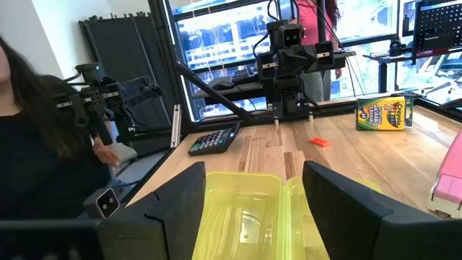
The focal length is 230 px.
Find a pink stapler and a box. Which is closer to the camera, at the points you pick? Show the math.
Pink stapler: at (445, 201), depth ≈ 29.3 cm
Box: at (380, 114), depth ≈ 56.6 cm
Comparison: 29.3 < 56.6
Closer to the camera: pink stapler
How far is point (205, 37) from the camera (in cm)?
333.9
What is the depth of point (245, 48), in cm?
330.6
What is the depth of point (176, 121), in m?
0.769
